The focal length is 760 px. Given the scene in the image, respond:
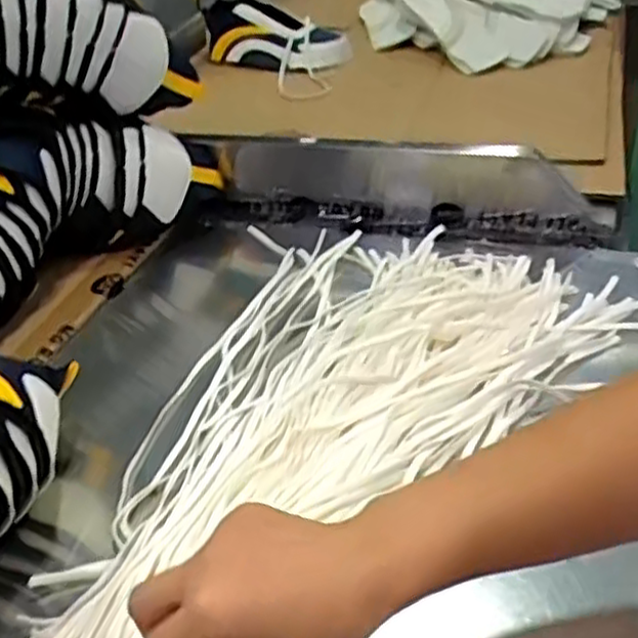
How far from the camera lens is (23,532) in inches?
20.57

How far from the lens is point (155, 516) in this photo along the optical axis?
499mm

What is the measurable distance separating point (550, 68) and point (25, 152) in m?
0.735

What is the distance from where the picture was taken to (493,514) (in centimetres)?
35.2

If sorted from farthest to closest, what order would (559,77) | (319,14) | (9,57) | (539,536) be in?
1. (319,14)
2. (559,77)
3. (9,57)
4. (539,536)

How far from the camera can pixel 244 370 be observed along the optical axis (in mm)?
614

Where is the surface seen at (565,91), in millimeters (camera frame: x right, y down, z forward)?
(352, -325, 1084)

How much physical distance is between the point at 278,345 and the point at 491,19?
26.79 inches

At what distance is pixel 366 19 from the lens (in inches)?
52.49

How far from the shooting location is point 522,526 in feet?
1.153

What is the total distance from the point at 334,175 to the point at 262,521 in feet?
1.620

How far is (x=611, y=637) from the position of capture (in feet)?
1.326

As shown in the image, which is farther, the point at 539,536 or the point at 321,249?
the point at 321,249

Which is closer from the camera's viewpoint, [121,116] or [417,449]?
[417,449]

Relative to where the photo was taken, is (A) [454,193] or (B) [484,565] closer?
(B) [484,565]

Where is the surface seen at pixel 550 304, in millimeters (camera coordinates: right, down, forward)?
(194, -12, 640)

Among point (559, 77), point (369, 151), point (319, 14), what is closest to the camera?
point (369, 151)

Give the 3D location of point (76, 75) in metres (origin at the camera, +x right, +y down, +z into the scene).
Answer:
(-0.235, -0.236, 0.732)

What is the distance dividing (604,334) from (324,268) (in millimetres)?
261

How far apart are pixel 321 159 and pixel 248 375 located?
286 millimetres

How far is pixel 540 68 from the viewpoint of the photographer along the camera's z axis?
1067 millimetres

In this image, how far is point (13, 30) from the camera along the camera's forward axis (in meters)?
0.689

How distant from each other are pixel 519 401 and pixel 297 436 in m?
0.167
